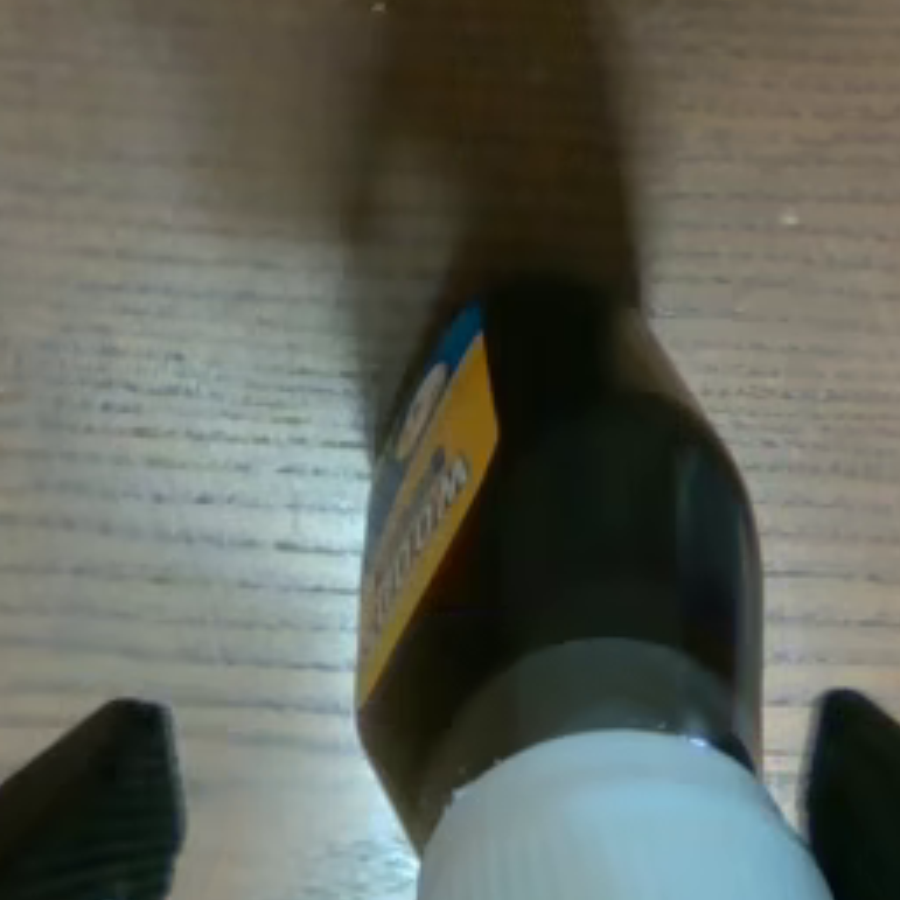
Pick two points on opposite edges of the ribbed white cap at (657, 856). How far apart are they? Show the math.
Physical size ≈ 2.6 cm
Endpoints: (425, 856), (810, 856)
Size in pixels = 810 - 425 = 385 px
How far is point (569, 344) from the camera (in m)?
0.13
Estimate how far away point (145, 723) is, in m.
0.09
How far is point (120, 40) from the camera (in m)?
0.15
